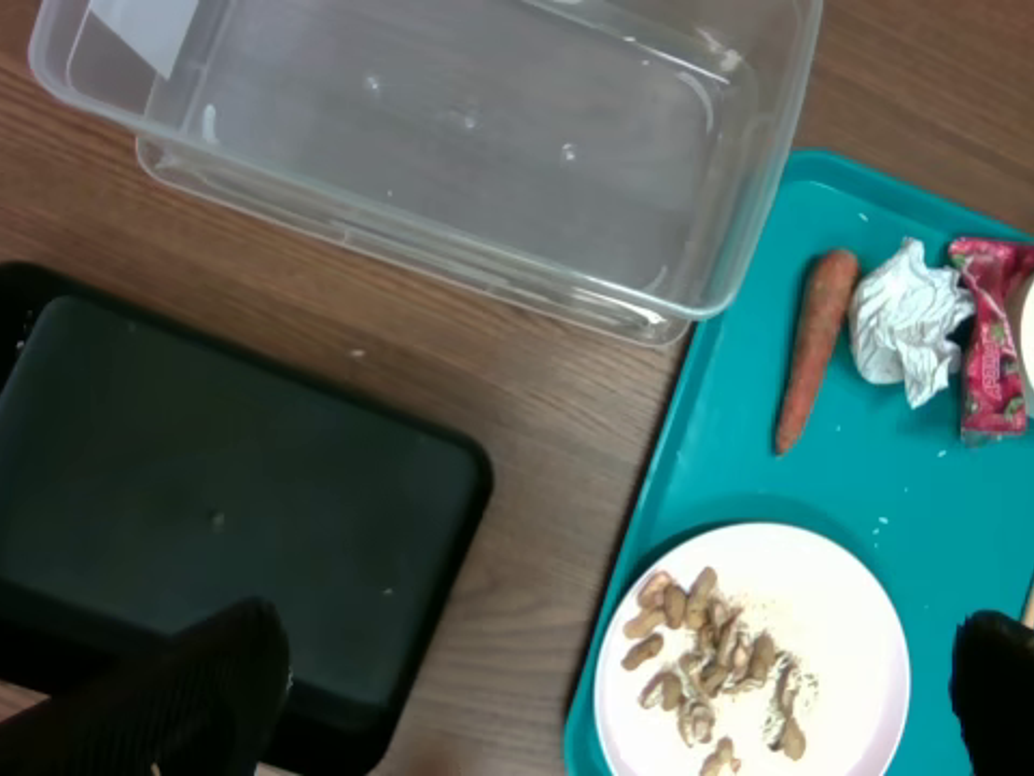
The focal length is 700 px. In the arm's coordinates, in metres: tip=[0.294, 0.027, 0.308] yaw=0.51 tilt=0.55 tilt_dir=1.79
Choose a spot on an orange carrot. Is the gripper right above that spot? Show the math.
Orange carrot: pixel (832, 276)
Going straight down, the gripper lands at: (527, 483)
Gap right in the image ≈ 0.174 m
Gap up in the image ≈ 0.121 m
Image right, in the arm's axes = (cos(yaw), sin(yaw)) = (cos(0.51), sin(0.51)) = (0.873, 0.488)
Image up, in the arm's axes = (-sin(yaw), cos(yaw)) = (-0.488, 0.873)
Move = gap right × image right + gap up × image up = 0.174 × (0.873, 0.488) + 0.121 × (-0.488, 0.873) = (0.093, 0.191) m
Target = tip + move = (0.294, 0.027) + (0.093, 0.191) = (0.387, 0.218) m
Length of the move = √(0.093² + 0.191²) = 0.212 m
Lined up (within 0.02 m)? 0.212 ≥ 0.02, so no
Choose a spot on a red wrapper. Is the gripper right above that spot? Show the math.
Red wrapper: pixel (996, 261)
Going straight down, the gripper lands at: (527, 483)
Gap right in the image ≈ 0.281 m
Gap up in the image ≈ 0.136 m
Image right, in the arm's axes = (cos(yaw), sin(yaw)) = (cos(0.51), sin(0.51)) = (0.873, 0.488)
Image up, in the arm's axes = (-sin(yaw), cos(yaw)) = (-0.488, 0.873)
Move = gap right × image right + gap up × image up = 0.281 × (0.873, 0.488) + 0.136 × (-0.488, 0.873) = (0.179, 0.256) m
Target = tip + move = (0.294, 0.027) + (0.179, 0.256) = (0.473, 0.283) m
Length of the move = √(0.179² + 0.256²) = 0.312 m
Lined up (within 0.02 m)? 0.312 ≥ 0.02, so no
